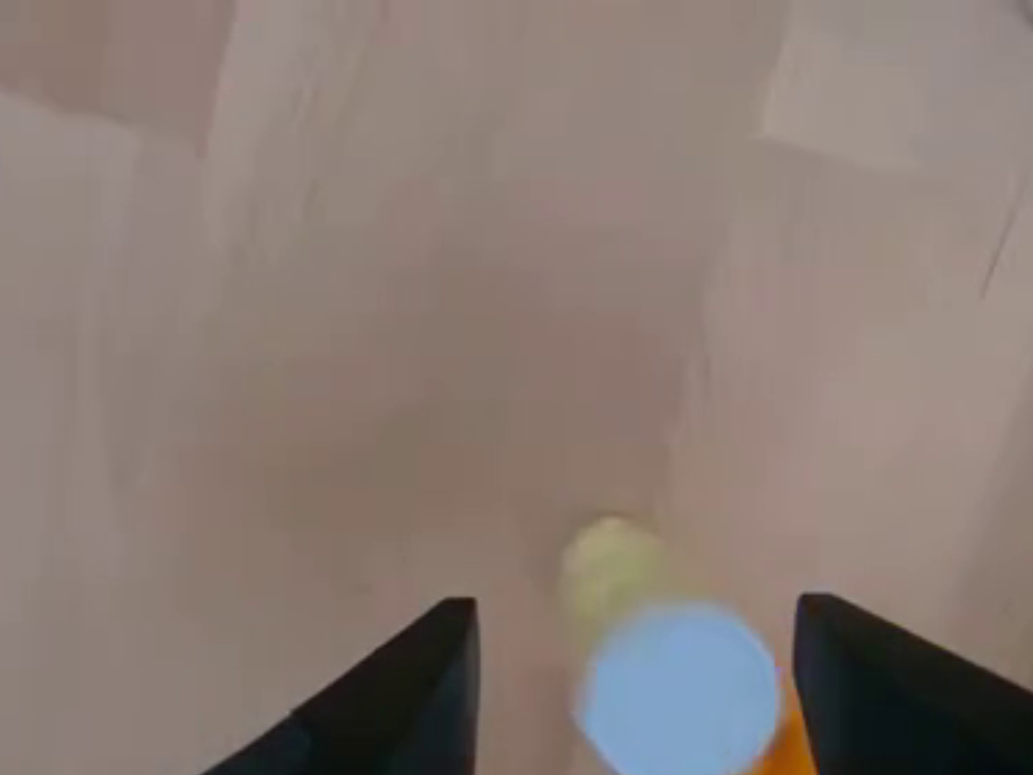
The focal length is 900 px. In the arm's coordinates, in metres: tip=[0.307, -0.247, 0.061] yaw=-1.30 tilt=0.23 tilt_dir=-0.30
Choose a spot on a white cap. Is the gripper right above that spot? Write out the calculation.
White cap: at (678, 698)
Where the gripper would land: (617, 616)
Offset right in the image ≈ 0.008 m
Offset up in the image ≈ -0.011 m
Image right, in the arm's axes = (cos(yaw), sin(yaw)) = (cos(-1.30), sin(-1.30)) = (0.267, -0.964)
Image up, in the arm's axes = (-sin(yaw), cos(yaw)) = (0.964, 0.267)
Move = offset right × image right + offset up × image up = 0.008 × (0.267, -0.964) + (-0.011) × (0.964, 0.267) = (-0.008, -0.011) m
Goal = tip + move = (0.307, -0.247) + (-0.008, -0.011) = (0.299, -0.258) m
Length of the move = √((-0.008)² + (-0.011)²) = 0.014 m
Lined up (within 0.02 m)? 0.014 < 0.02, so yes
